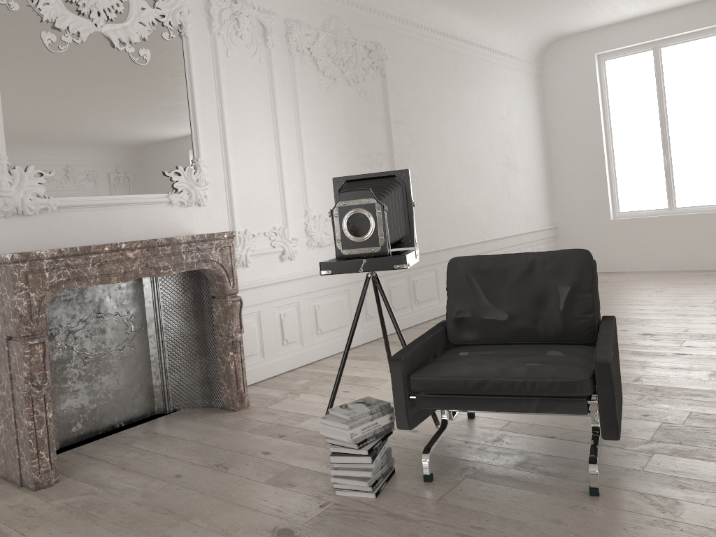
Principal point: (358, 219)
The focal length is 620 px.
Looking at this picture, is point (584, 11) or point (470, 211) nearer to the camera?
point (470, 211)

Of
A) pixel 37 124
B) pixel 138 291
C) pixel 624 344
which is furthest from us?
pixel 624 344

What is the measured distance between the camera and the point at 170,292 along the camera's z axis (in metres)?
4.43

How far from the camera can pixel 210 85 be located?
16.0 ft

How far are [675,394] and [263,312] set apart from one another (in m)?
3.04

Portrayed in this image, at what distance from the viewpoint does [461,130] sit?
8.00m

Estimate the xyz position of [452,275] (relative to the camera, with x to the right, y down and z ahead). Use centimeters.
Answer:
(54, 32, 358)

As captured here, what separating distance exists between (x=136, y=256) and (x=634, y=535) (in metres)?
2.93

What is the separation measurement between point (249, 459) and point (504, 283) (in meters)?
1.69

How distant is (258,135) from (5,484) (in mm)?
3036

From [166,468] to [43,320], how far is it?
103 centimetres

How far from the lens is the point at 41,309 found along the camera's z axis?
328cm

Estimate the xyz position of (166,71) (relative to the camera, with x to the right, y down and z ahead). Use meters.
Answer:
(-1.42, -1.09, 4.56)

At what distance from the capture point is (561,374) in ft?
8.48

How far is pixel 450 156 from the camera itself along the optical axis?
773 centimetres

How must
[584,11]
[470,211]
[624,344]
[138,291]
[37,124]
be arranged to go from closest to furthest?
[37,124], [138,291], [624,344], [470,211], [584,11]

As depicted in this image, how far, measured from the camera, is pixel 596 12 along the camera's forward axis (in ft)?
28.8

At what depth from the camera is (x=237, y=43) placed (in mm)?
5111

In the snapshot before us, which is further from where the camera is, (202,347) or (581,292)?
(202,347)

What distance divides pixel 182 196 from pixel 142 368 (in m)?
1.25

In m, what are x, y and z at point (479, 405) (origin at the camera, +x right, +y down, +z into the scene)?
(0.53, 0.82, 2.71)

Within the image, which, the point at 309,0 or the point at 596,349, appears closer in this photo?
the point at 596,349

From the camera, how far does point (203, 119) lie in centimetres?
479
